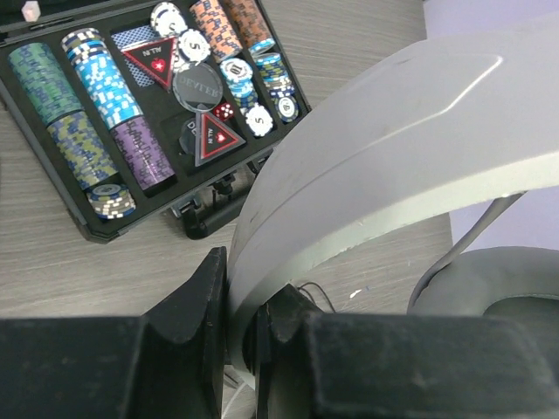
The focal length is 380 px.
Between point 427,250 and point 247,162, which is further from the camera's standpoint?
point 427,250

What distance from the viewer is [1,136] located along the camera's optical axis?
35.2 cm

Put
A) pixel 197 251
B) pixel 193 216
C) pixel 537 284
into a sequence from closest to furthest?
pixel 537 284, pixel 193 216, pixel 197 251

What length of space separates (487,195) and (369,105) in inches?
1.29

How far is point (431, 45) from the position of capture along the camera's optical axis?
86 millimetres

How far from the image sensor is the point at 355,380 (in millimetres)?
31

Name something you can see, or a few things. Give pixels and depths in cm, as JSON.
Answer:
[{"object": "white-grey headphones", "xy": [398, 131], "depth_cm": 7.6}]

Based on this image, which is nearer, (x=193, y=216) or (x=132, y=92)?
(x=132, y=92)

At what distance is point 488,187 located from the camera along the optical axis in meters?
0.065

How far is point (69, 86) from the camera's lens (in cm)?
34.1

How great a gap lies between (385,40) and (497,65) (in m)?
0.723

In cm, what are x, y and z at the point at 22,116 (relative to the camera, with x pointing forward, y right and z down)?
(32.3, -23.5, -8.5)

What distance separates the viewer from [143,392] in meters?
0.037

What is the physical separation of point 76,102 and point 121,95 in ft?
0.141

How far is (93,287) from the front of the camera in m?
0.392

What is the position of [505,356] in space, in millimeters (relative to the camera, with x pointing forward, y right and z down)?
(34, 19, 13)

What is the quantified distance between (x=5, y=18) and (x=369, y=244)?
565 mm

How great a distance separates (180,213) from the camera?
0.412m
